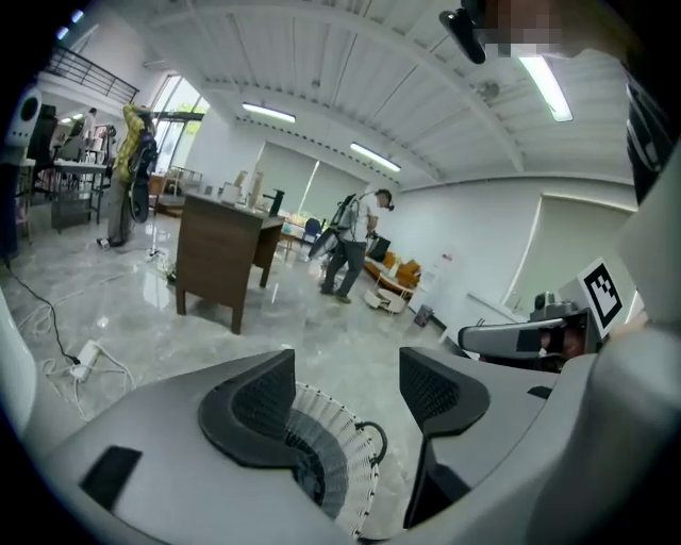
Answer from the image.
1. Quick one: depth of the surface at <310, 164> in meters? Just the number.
4.32
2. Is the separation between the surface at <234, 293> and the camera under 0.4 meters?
No.
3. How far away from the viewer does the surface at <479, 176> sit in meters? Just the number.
2.14
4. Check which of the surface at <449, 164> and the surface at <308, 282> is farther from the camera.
surface at <449, 164>
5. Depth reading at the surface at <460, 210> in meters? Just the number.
2.65
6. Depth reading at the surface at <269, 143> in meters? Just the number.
3.80
